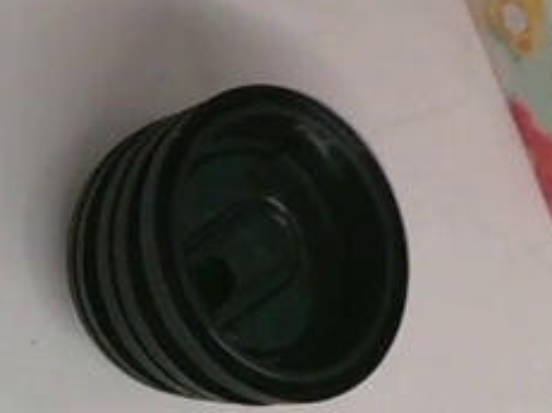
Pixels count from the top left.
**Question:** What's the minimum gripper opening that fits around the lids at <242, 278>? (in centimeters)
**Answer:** It measures about 10.4 centimeters.

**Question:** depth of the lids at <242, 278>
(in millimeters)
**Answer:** I'd estimate 277 millimeters.

